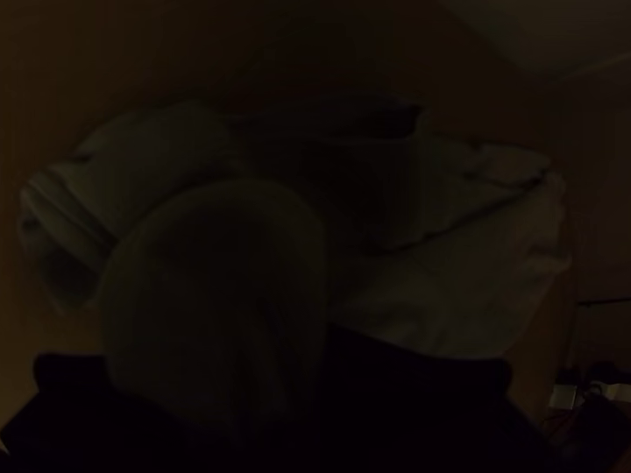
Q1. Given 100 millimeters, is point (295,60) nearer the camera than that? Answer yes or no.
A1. No.

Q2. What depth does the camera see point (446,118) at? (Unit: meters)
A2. Maybe 0.232 meters.

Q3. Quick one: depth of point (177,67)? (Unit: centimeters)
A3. About 11.7 centimeters from the camera.

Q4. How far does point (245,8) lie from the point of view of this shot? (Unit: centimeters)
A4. It's roughly 14.4 centimeters from the lens.

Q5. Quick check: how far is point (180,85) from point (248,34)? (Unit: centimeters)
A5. Roughly 5.8 centimeters.

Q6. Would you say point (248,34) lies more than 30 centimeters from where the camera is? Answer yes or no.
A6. No.

